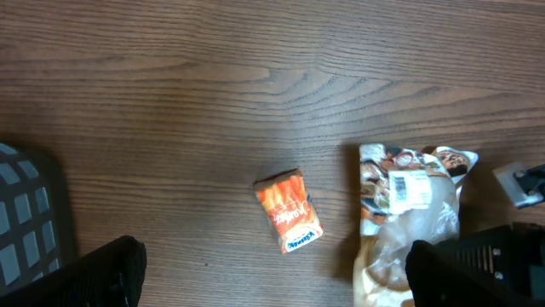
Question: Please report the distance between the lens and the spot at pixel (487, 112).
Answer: about 31.1 cm

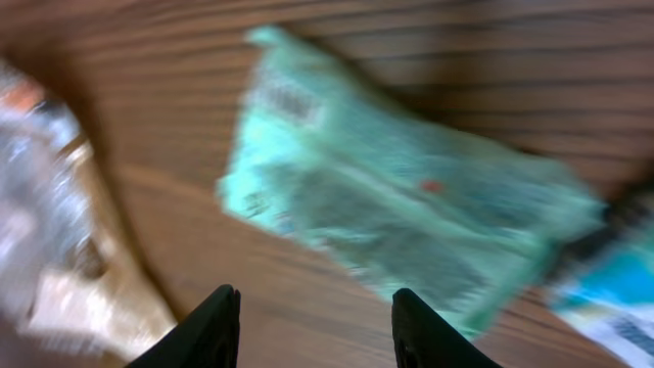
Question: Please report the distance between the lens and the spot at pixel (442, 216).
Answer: about 13.5 cm

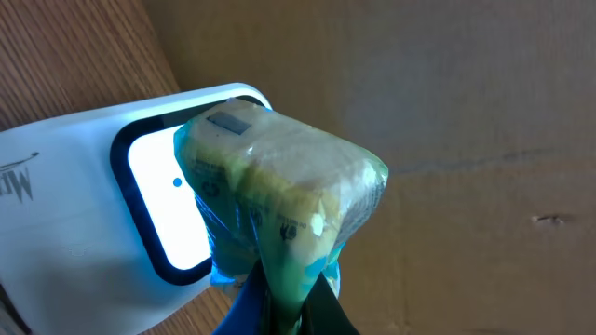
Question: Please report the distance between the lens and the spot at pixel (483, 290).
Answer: about 20.7 cm

